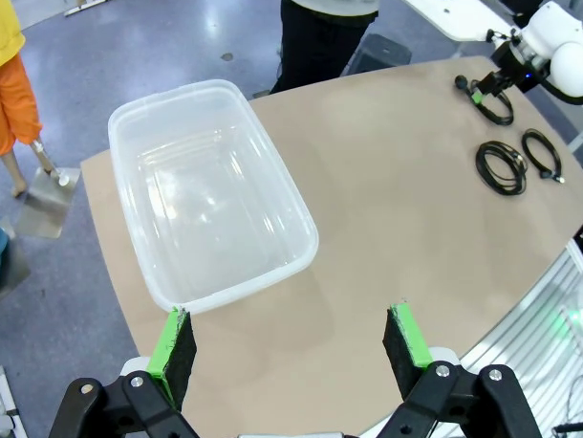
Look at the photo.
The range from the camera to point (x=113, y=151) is 43 cm.
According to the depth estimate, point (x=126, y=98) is 176 cm from the camera.
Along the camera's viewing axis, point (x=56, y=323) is 117 cm out.
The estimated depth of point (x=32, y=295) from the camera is 120 cm.
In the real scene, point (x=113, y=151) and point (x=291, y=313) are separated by 34 cm, point to point.
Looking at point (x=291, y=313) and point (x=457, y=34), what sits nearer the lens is point (x=291, y=313).
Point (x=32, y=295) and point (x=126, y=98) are 119 cm apart.
